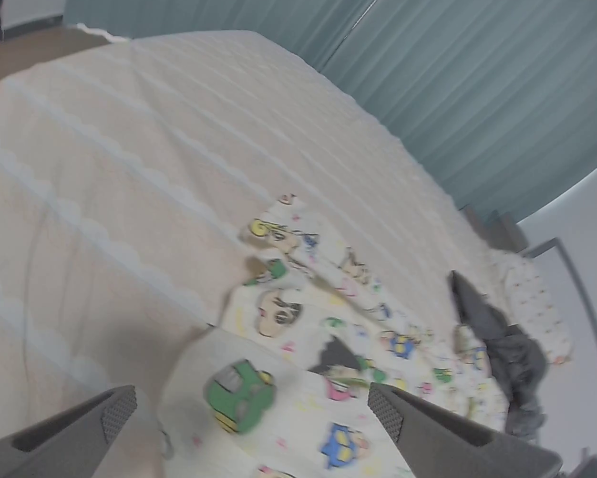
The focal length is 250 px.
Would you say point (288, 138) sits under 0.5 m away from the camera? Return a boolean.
True
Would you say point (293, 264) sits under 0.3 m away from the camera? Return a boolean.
True
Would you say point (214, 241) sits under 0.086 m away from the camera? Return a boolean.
False
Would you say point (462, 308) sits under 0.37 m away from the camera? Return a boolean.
False
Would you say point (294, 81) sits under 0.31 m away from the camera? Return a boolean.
False
